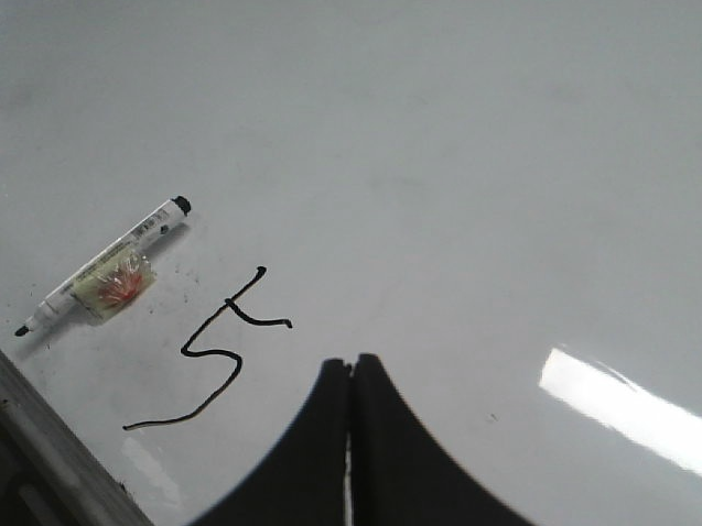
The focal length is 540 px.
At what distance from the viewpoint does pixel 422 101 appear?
1.370 feet

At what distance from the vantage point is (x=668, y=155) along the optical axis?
338mm

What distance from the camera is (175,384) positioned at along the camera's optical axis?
316mm

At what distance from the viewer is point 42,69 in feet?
1.851

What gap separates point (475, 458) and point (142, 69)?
1.527 ft

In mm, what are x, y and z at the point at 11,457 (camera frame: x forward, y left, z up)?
(307, 189, -108)

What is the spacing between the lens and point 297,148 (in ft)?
1.368

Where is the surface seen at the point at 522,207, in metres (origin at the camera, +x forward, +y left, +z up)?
(0.339, -0.108, 0.035)

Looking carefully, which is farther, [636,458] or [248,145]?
[248,145]

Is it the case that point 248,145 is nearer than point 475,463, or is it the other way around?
point 475,463

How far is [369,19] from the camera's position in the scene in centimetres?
49.8

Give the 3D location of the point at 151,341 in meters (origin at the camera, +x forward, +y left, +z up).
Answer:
(0.338, 0.123, -0.049)

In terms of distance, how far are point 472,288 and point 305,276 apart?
4.07 inches

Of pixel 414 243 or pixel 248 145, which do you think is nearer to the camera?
pixel 414 243

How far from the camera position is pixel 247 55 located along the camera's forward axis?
1.653 feet

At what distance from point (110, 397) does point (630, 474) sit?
0.905 feet

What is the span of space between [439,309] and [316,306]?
0.074 metres

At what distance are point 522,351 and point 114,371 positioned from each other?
0.783ft

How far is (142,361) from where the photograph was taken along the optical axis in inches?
13.03

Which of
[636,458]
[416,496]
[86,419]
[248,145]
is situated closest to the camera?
[416,496]

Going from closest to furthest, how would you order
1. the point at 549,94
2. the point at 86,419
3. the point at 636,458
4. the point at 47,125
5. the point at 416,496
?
1. the point at 416,496
2. the point at 636,458
3. the point at 86,419
4. the point at 549,94
5. the point at 47,125

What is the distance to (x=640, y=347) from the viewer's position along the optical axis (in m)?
0.274

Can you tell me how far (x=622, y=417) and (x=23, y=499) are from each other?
0.308 metres
